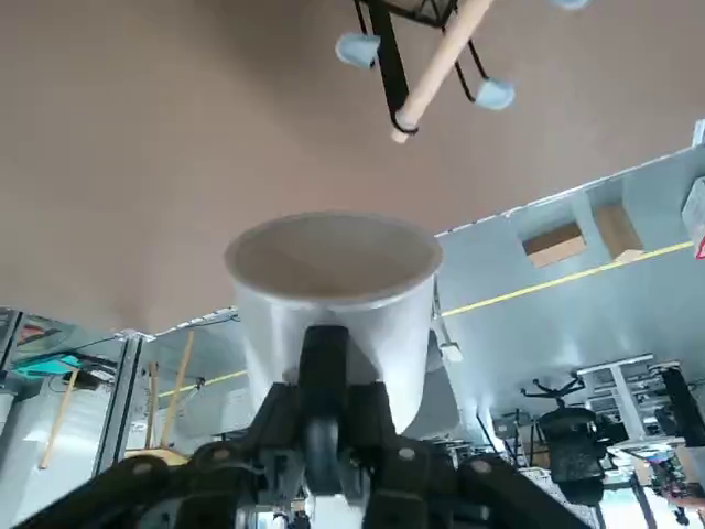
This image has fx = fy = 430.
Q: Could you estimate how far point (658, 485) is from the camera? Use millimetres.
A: Estimated at 4301 mm.
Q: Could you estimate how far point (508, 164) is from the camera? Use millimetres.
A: Estimated at 572 mm.
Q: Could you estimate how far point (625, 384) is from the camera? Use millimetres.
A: Estimated at 4099 mm.
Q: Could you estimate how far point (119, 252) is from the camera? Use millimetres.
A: Estimated at 682 mm.
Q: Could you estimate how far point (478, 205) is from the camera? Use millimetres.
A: Estimated at 642 mm.
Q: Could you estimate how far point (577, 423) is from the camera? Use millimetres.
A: Estimated at 4388 mm.
